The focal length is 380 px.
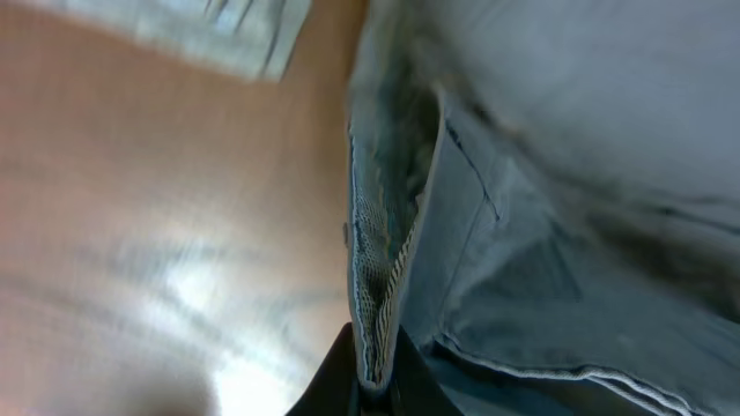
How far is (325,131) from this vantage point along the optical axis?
26.7 centimetres

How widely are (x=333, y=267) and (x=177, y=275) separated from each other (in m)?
0.106

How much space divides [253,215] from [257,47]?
0.110 m

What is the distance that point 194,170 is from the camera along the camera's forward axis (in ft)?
0.812

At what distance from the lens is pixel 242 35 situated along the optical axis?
0.232 m

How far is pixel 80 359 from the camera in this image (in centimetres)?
24.1

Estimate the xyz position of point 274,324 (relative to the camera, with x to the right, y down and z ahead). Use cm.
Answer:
(-7.2, 8.4, 27.1)

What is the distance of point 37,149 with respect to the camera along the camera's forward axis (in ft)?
0.736

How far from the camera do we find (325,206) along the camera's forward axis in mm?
272

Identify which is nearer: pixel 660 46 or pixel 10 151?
pixel 10 151

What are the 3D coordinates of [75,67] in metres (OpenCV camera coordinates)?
(-0.181, -0.085, 0.225)

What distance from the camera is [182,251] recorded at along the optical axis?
251mm

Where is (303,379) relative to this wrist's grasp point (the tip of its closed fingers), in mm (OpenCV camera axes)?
(-52, 94, 185)

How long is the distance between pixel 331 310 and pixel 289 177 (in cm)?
10.3

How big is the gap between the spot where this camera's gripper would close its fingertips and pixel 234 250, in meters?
0.190

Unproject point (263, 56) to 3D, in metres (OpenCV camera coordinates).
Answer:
(-0.072, -0.099, 0.243)

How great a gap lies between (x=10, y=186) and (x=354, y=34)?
0.236 metres

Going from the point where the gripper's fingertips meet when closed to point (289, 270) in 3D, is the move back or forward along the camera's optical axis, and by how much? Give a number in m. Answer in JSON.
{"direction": "forward", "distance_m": 0.174}

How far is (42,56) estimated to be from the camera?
22.0 cm

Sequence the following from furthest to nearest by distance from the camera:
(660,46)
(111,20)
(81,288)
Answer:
(660,46) > (81,288) > (111,20)

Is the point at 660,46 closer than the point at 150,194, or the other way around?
the point at 150,194

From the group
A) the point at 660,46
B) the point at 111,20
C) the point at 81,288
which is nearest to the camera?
the point at 111,20

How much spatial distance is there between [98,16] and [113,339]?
0.200 metres

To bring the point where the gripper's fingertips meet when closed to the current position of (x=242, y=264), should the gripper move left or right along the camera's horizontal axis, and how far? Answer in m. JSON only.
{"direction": "left", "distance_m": 0.091}

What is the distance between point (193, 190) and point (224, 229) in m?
0.033

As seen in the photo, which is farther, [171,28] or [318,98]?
[318,98]

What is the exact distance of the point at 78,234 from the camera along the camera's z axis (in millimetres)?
234
